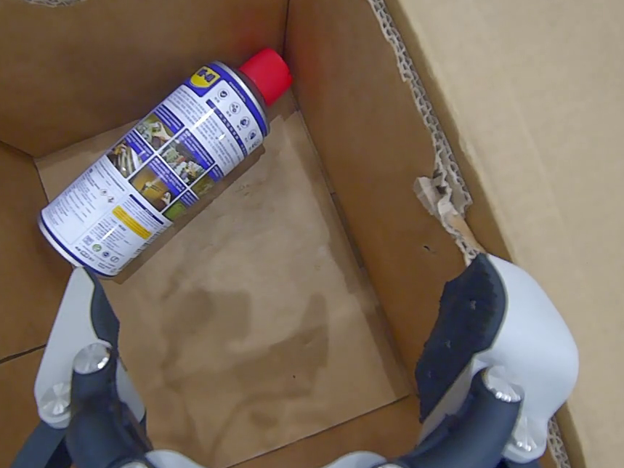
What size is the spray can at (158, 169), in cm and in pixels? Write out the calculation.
Physical size ≈ 19.6 cm
Edge pixels: (63, 256), (282, 58)
Size in the image = √((282 - 63)² + (256 - 58)²) = 295 px
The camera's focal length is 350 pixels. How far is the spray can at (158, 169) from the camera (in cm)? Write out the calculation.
Depth = focal length × physical size / size in the image = 350 × 19.6 / 295 = 23.3 cm
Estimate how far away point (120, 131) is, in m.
0.281
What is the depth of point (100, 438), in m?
0.068
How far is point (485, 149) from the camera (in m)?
0.125
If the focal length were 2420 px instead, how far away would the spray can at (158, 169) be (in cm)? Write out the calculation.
Depth = focal length × physical size / size in the image = 2420 × 19.6 / 295 = 160.8 cm
